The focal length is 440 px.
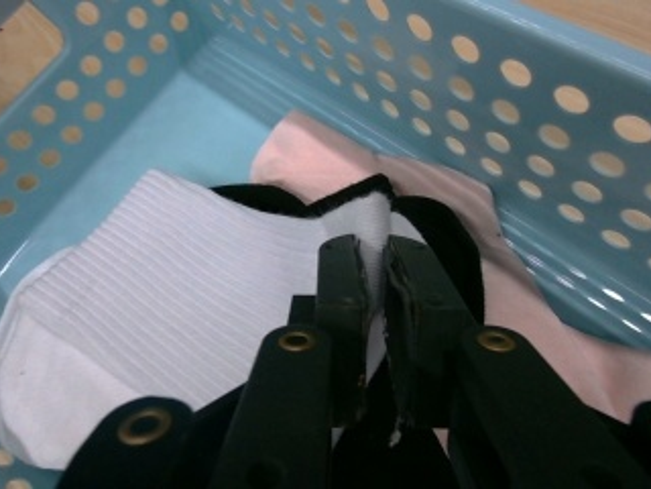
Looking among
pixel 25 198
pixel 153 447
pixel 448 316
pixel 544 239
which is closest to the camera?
pixel 153 447

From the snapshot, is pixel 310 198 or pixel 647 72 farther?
pixel 310 198

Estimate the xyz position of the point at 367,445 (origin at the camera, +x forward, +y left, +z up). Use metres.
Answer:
(0.128, -0.012, -0.058)

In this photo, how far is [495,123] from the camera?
5.17 inches

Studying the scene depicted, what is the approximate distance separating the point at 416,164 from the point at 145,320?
0.401ft

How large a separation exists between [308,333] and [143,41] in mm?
190

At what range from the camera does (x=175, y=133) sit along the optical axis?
8.60 inches

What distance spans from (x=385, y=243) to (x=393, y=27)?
6.5cm

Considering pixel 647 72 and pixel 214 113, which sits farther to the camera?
pixel 214 113

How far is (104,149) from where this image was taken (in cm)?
22.1

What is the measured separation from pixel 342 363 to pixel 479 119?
94 millimetres

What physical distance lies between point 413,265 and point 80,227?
185mm

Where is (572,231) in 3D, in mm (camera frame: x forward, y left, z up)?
(148, -84, 4)

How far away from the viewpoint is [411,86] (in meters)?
0.147

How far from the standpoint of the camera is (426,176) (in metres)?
0.167

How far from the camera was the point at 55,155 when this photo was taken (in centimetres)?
20.6

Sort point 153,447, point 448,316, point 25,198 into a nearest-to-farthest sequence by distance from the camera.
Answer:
point 153,447
point 448,316
point 25,198

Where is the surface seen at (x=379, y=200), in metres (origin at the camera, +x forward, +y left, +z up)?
(0.138, -0.017, 0.014)

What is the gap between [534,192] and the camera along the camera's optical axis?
14.6 centimetres

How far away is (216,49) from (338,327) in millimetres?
196

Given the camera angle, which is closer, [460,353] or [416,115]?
[460,353]

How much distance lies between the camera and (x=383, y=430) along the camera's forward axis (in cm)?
12.3

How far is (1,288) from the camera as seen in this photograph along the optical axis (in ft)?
0.702
